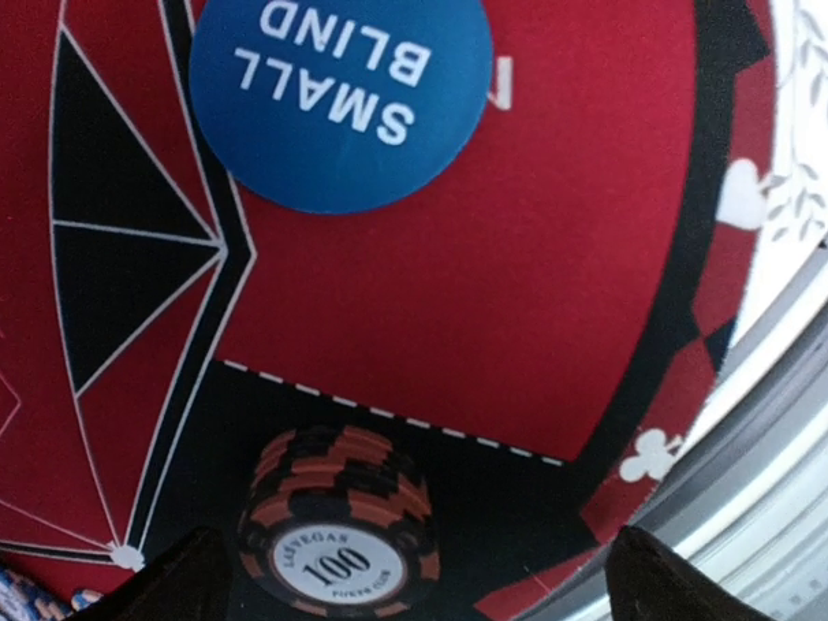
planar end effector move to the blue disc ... 1 centimetre to the left, 9 centimetres up
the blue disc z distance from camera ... 6 centimetres
